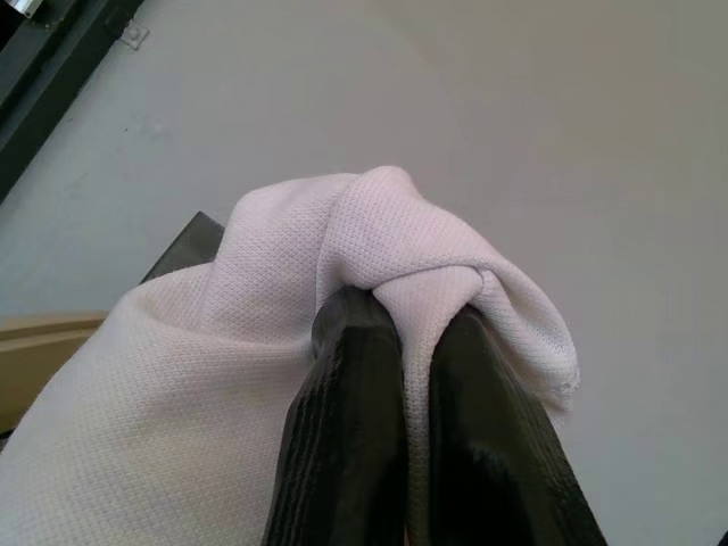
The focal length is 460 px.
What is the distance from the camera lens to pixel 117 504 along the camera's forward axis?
0.07m

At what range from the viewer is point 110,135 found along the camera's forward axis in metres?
0.61

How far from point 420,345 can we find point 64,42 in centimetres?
70.3

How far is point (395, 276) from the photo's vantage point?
80 mm

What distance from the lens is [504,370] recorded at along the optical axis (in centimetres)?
6.6

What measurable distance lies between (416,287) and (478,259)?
0.01 meters

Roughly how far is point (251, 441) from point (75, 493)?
29mm

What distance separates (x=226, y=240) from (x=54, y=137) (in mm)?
675

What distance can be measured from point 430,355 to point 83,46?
2.291 feet

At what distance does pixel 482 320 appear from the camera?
0.08m

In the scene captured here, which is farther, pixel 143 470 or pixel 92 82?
pixel 92 82

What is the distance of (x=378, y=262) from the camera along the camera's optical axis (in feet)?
0.27

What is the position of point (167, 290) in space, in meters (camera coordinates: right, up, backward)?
(-0.044, -0.005, -0.103)

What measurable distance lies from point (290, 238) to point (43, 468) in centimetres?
5.8

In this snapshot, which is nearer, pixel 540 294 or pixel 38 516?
pixel 38 516

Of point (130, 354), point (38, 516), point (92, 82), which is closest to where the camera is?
point (38, 516)

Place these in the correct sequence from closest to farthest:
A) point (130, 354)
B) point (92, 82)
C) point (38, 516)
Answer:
point (38, 516), point (130, 354), point (92, 82)

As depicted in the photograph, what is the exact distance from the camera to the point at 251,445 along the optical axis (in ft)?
0.29

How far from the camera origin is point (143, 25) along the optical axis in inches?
23.03

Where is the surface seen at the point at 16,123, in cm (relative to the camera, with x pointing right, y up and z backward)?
(-44.9, 18.8, -59.2)

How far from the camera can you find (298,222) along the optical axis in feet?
0.33

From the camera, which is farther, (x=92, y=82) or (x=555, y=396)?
(x=92, y=82)

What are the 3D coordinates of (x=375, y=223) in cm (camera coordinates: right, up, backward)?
(0.2, 0.9, -8.8)
